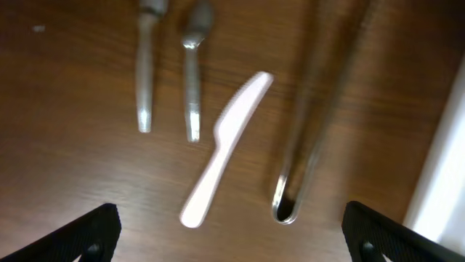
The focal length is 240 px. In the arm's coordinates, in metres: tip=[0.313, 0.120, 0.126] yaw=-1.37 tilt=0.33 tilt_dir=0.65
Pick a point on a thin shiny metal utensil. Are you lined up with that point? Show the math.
Thin shiny metal utensil: at (200, 20)
Where the gripper would land: (252, 144)
Offset right in the image: about -0.050 m
Offset up in the image: about 0.112 m
Image right, in the arm's axes = (cos(yaw), sin(yaw)) = (cos(-1.37), sin(-1.37)) = (0.199, -0.980)
Image up, in the arm's axes = (-sin(yaw), cos(yaw)) = (0.980, 0.199)
Move = offset right * image right + offset up * image up = -0.050 * (0.199, -0.980) + 0.112 * (0.980, 0.199) = (0.100, 0.071) m
Target = tip + move = (0.313, 0.120) + (0.100, 0.071) = (0.413, 0.191) m
Distance to move = sqrt(0.100^2 + 0.071^2) = 0.123 m
Lined up (within 0.02 m)? 0.123 >= 0.02, so no
